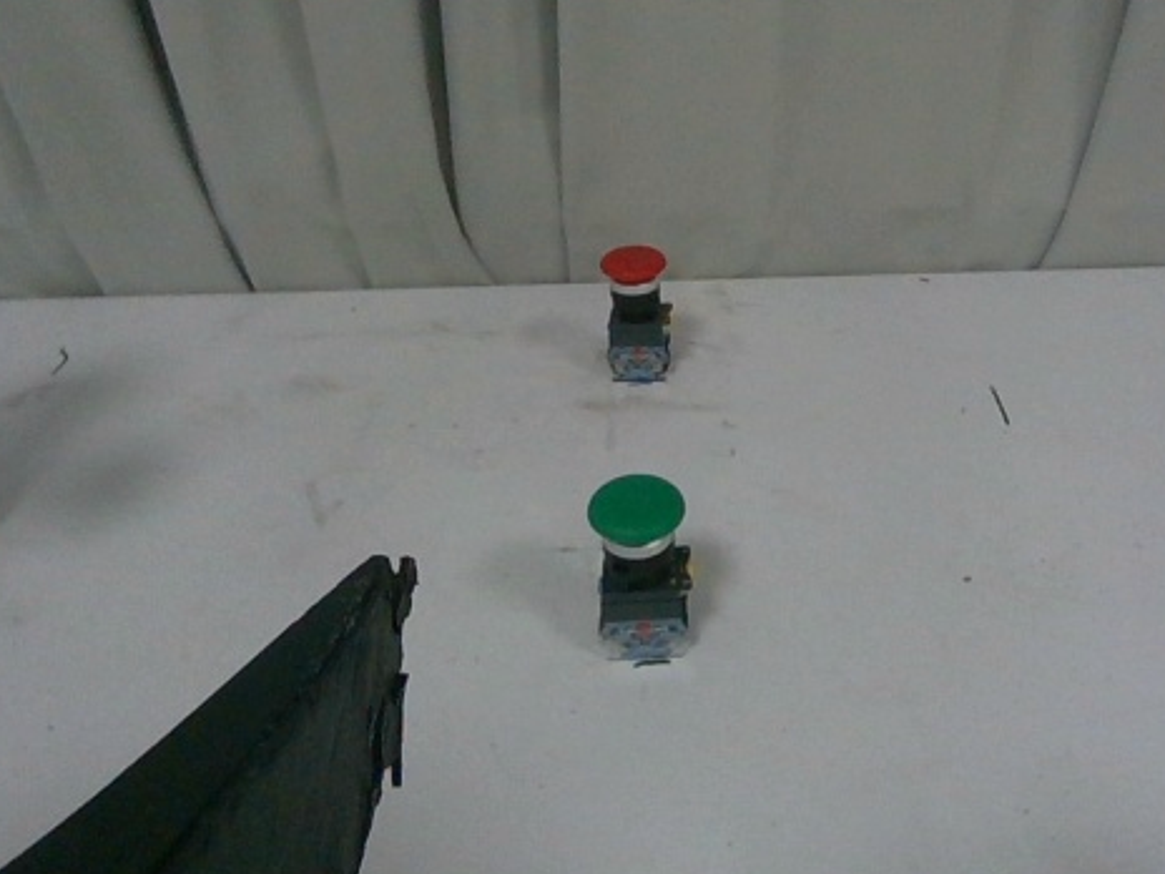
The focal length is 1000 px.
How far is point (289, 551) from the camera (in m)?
0.495
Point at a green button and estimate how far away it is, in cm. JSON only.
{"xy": [636, 511], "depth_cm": 39.6}
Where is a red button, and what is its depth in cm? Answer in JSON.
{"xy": [636, 262], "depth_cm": 58.1}
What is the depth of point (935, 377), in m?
0.607
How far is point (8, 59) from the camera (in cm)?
60.4
